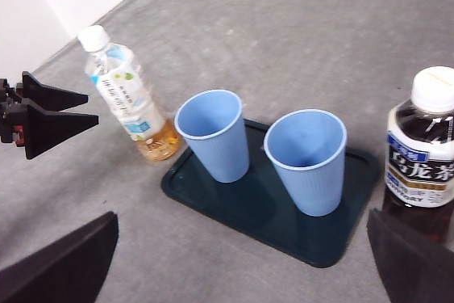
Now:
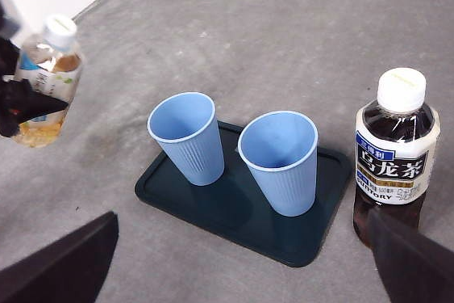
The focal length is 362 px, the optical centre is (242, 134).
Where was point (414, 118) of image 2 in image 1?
[450, 118]
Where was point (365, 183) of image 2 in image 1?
[395, 185]
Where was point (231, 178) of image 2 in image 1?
[255, 176]
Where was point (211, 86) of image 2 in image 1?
[237, 84]
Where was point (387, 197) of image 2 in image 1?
[418, 199]
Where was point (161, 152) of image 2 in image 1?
[187, 148]
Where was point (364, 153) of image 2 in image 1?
[396, 154]
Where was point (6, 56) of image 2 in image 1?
moved
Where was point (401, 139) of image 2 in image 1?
[436, 140]
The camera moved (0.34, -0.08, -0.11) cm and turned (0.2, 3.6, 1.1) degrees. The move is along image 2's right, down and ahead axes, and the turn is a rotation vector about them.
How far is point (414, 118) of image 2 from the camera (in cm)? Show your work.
Match in image 1: (450, 118)
Lens distortion: small
With the camera's turn undone = (450, 118) rotated by (-0.2, -3.6, -1.1) degrees = (420, 116)
Disparity in x = 420 − 414 = 6 px, too small to triangulate
Depth ≈ 26.1 cm
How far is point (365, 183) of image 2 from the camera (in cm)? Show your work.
Match in image 1: (395, 185)
Lens distortion: small
With the camera's turn undone = (395, 185) rotated by (-0.2, -3.6, -1.1) degrees = (370, 182)
Disparity in x = 370 − 365 = 5 px, too small to triangulate
Depth ≈ 31.3 cm
